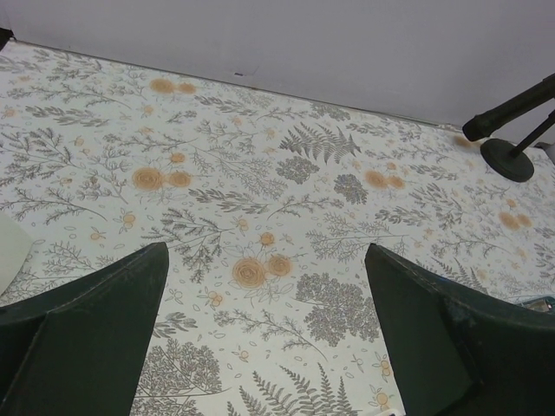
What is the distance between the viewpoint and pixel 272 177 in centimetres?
50.7

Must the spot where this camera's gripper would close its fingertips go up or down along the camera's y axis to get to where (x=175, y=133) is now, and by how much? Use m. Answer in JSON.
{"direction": "up", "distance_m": 0.133}

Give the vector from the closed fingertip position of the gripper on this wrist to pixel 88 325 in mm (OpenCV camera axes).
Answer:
(-45, 11, -65)

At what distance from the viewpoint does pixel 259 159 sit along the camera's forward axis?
52.2 cm

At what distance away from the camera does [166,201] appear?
1.421ft

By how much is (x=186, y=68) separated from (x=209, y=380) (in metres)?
0.523

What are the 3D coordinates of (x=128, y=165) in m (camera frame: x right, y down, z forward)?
(-0.188, -0.061, 0.450)

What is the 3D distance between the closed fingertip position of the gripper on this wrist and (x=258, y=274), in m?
0.266

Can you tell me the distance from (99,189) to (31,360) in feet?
1.290

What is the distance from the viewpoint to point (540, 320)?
69mm

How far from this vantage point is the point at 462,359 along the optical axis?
0.077 meters

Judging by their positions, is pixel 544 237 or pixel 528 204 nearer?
pixel 544 237

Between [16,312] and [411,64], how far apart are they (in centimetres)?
72.1

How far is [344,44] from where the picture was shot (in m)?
0.602

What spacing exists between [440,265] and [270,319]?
0.277m

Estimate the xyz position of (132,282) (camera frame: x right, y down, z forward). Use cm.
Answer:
(-4.6, 2.4, 11.1)

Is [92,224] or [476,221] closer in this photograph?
[92,224]

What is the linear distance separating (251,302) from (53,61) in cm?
48.6

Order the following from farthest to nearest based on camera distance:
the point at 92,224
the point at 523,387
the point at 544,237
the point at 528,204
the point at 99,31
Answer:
the point at 528,204 > the point at 544,237 > the point at 99,31 > the point at 92,224 > the point at 523,387

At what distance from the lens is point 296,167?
534 millimetres

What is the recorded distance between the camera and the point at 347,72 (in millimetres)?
648

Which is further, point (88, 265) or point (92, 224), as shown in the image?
point (92, 224)

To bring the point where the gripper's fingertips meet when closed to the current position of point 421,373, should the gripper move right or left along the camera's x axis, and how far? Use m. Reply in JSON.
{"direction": "right", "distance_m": 0.045}

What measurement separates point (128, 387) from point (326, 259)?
14.09 inches

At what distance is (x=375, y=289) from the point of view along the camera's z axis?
0.141 metres

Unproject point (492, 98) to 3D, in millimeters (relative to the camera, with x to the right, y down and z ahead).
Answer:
(473, -240, 715)

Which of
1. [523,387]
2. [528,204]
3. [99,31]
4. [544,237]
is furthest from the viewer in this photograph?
[528,204]
